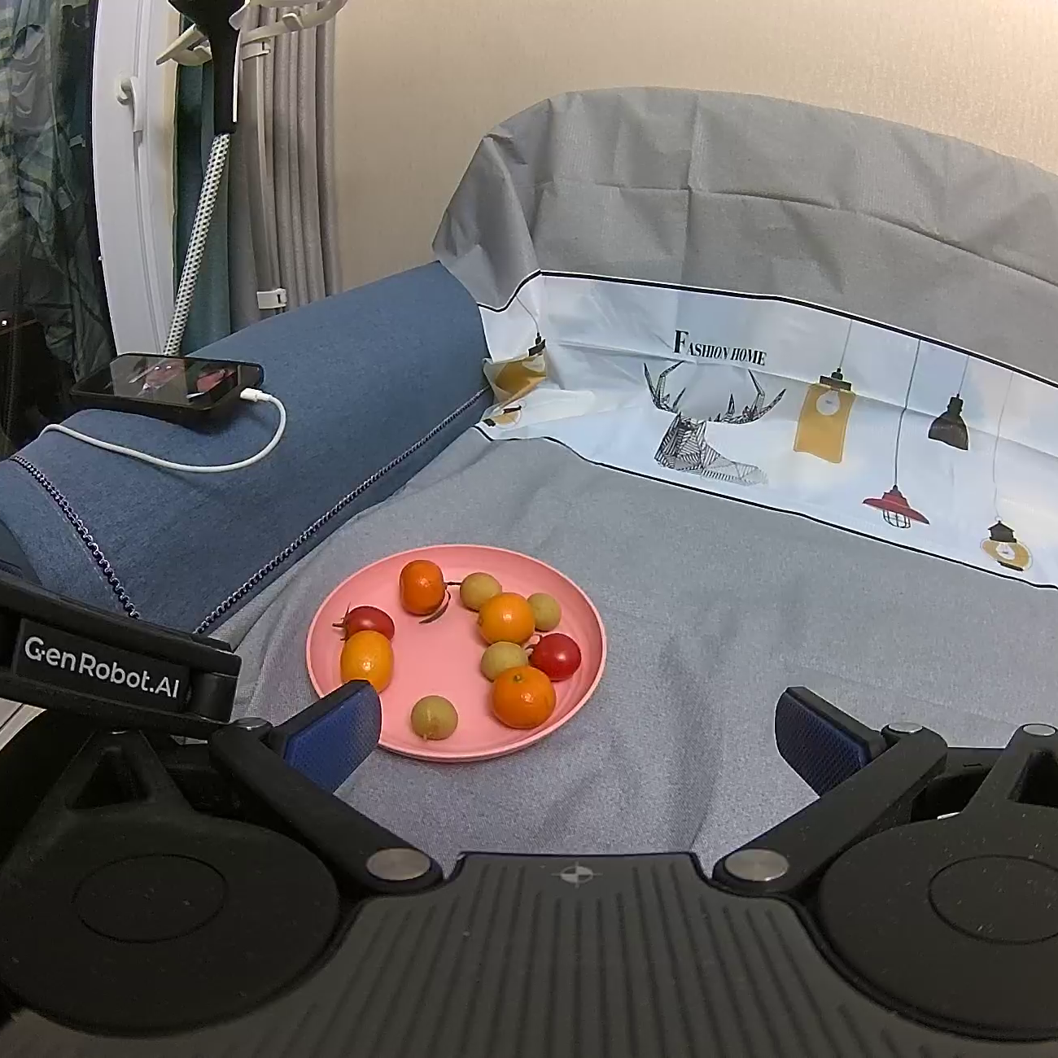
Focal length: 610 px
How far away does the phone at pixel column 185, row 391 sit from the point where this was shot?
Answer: 0.348 m.
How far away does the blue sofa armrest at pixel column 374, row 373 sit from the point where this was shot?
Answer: 0.509 m.
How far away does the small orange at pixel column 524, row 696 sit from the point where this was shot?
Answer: 0.348 m.
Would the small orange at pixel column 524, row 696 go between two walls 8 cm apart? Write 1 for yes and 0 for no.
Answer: 1
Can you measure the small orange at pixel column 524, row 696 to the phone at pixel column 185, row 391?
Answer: 0.310 m.
